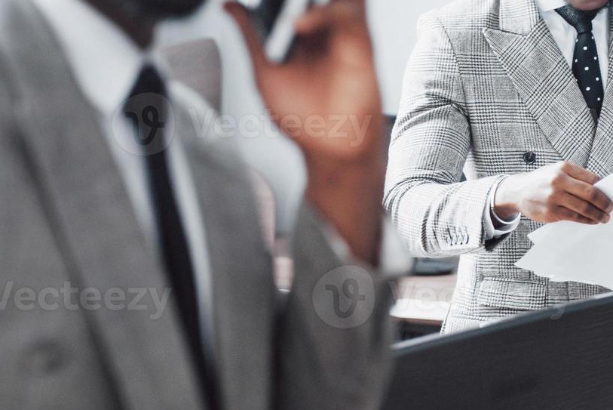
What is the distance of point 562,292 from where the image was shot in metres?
1.47

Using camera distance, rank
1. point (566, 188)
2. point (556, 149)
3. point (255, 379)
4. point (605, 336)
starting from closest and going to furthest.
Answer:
point (255, 379)
point (605, 336)
point (566, 188)
point (556, 149)

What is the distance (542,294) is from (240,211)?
1.05m

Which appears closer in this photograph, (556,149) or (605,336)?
(605,336)

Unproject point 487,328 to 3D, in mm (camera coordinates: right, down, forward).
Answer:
(149, 101, 793)

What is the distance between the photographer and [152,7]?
0.46 m

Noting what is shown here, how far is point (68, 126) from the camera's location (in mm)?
437

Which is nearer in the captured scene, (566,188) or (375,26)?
(375,26)

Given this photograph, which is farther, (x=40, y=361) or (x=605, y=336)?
(x=605, y=336)

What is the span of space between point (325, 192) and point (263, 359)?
91mm

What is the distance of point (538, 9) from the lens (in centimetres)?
156

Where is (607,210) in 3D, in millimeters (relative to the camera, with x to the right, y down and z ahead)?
(414, 8, 1307)

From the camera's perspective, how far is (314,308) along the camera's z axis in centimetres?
52

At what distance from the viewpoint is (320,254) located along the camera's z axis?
1.69ft

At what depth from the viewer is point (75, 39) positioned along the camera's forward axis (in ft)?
1.49

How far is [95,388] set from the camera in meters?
0.44

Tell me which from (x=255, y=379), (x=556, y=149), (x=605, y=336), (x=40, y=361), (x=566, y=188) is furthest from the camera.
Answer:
(x=556, y=149)

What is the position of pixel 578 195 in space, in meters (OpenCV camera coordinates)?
(0.37, -0.01, 1.28)

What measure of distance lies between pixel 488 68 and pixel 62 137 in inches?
46.1

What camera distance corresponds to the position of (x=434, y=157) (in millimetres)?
1466

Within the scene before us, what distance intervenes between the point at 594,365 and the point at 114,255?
609mm

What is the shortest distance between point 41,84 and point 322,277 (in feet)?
0.57

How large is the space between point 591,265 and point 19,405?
42.0 inches
